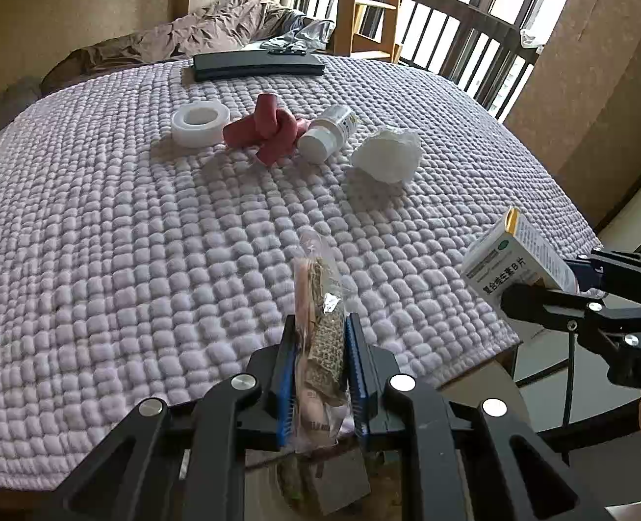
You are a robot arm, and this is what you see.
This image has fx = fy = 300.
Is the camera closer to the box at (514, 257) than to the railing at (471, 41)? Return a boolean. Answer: true
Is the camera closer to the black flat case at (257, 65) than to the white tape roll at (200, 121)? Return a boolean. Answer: false
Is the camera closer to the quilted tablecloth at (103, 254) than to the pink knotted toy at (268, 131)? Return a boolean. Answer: true
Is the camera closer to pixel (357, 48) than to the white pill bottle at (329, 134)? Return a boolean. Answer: false
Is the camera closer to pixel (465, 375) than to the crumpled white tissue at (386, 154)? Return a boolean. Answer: true
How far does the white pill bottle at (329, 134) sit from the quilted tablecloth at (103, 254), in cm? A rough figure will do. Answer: approx. 19 cm
